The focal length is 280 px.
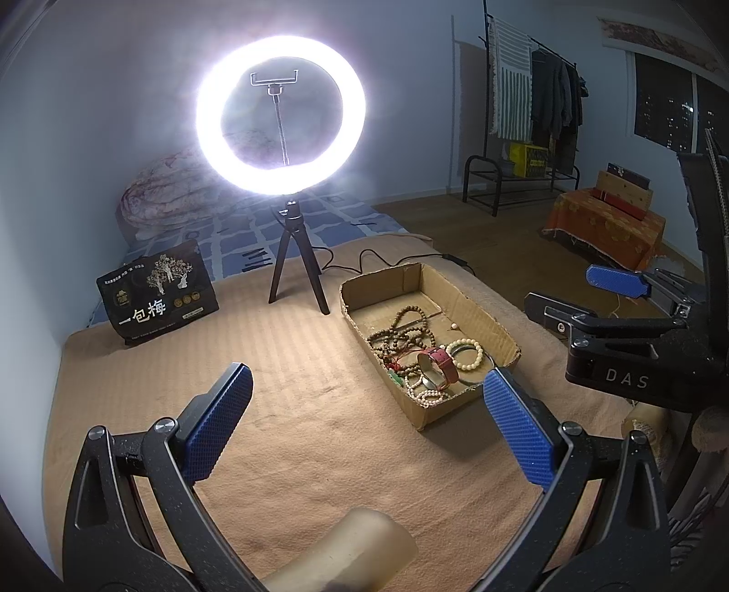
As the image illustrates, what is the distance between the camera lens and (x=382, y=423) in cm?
31.9

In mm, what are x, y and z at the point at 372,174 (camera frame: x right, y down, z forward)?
(48, -783, 1845)

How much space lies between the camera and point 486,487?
0.235m

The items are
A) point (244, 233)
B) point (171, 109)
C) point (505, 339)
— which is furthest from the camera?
point (171, 109)

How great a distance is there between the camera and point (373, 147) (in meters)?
1.734

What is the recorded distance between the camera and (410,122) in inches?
68.17

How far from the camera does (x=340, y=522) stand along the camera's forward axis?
0.216 m

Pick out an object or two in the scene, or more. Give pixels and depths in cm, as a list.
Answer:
- red watch strap (442, 362): 31.8 cm
- open cardboard box (493, 326): 37.6 cm

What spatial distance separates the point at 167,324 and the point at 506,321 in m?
0.643

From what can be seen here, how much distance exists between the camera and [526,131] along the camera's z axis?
1.666m

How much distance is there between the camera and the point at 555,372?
1.167ft

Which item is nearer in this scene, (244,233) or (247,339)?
(247,339)

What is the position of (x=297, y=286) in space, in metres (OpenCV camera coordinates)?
(-0.142, -0.001, 0.573)

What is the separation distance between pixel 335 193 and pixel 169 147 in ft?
3.154

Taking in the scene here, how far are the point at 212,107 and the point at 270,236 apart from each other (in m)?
0.549

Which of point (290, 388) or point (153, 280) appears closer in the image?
point (290, 388)

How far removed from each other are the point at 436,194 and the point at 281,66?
2017 millimetres

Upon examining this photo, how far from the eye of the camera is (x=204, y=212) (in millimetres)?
1010
